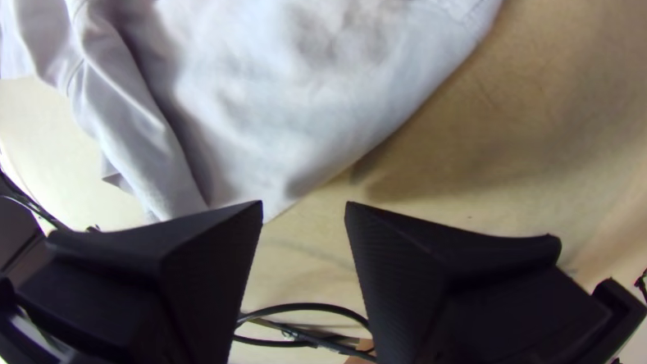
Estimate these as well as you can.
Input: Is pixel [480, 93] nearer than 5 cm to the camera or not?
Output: no
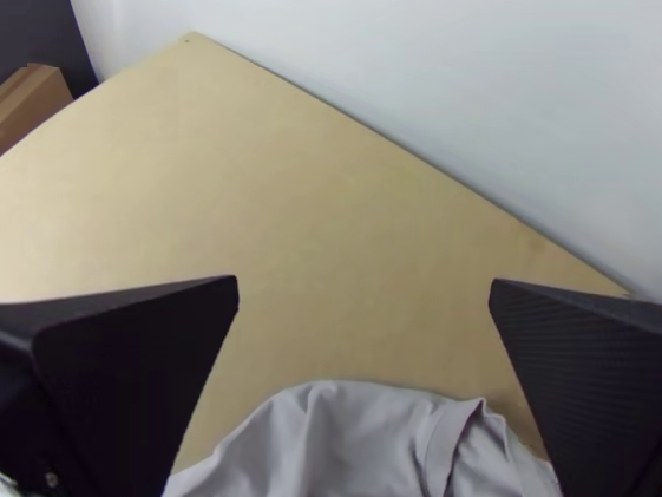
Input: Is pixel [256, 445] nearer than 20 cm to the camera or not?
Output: no
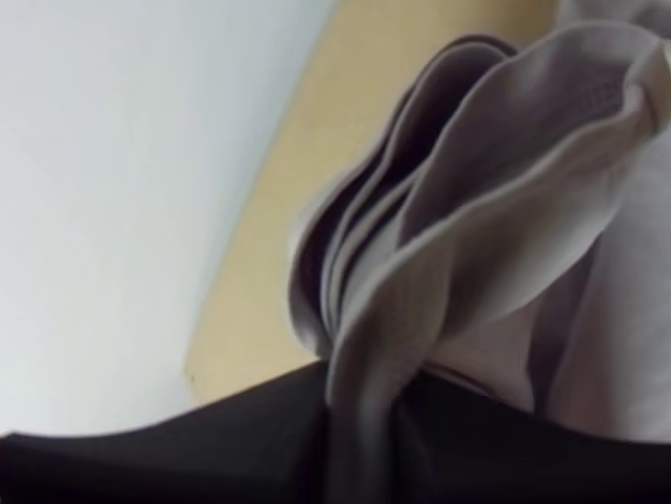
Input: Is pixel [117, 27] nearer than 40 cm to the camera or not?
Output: yes
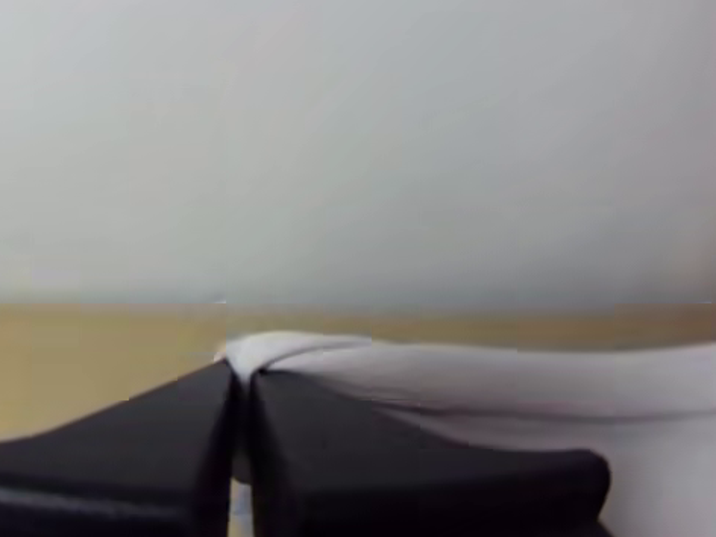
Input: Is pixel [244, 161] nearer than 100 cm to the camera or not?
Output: yes
